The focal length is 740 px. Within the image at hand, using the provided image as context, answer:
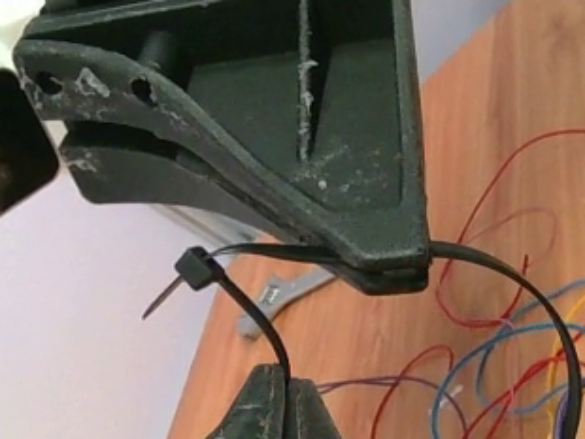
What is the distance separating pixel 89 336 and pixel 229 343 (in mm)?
157

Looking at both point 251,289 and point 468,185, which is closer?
point 468,185

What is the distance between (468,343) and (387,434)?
0.07 meters

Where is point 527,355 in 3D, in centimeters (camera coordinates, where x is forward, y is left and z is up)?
(35.5, -11.4, -6.6)

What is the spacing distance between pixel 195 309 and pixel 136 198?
68.2 centimetres

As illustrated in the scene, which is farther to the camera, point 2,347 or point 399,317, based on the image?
point 2,347

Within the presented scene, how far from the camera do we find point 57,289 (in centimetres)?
78.9

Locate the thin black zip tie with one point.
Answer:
(568,373)

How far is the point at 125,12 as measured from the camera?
0.19 meters

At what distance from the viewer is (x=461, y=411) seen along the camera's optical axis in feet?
1.22

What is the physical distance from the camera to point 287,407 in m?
0.12

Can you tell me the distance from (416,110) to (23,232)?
2.382ft

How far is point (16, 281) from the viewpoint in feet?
2.51

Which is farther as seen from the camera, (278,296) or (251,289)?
(251,289)

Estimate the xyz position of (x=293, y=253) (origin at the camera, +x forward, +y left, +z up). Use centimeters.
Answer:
(15.6, 0.0, -0.7)

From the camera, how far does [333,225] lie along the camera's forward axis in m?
0.14

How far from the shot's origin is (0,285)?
753 mm

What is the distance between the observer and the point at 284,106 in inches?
6.81
